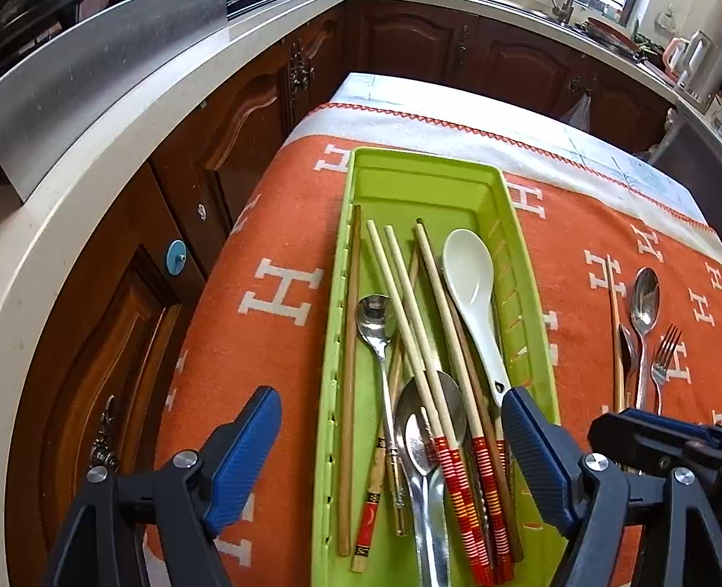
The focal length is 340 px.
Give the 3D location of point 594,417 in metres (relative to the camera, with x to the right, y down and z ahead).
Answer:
(0.162, 0.087, 0.184)

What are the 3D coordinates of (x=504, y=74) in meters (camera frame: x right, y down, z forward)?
(0.409, -0.653, 0.780)

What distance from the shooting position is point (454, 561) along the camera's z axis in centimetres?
13.7

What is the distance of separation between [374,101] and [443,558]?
44.9cm

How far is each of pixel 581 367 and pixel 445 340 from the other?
10.9 centimetres

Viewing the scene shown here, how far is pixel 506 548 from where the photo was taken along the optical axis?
5.19 inches

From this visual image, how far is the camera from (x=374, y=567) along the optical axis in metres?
0.135

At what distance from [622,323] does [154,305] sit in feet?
1.446

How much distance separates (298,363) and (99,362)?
0.186m

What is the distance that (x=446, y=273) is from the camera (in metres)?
0.213

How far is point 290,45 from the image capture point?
1.486 feet

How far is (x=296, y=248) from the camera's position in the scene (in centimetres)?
24.1

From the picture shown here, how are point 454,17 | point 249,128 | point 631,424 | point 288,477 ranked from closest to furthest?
point 631,424
point 288,477
point 249,128
point 454,17

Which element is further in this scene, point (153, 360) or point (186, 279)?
point (186, 279)

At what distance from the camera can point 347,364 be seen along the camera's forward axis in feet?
0.627

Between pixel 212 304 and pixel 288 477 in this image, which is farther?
pixel 212 304

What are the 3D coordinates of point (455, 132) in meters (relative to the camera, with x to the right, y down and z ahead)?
(0.105, -0.185, 0.345)

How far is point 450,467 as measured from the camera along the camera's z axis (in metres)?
0.154

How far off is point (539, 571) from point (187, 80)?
0.424m

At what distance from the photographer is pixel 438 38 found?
73.2 centimetres

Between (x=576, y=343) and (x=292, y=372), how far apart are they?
20.3 centimetres

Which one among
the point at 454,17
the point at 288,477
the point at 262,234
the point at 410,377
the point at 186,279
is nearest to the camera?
the point at 288,477

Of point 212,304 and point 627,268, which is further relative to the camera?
point 627,268
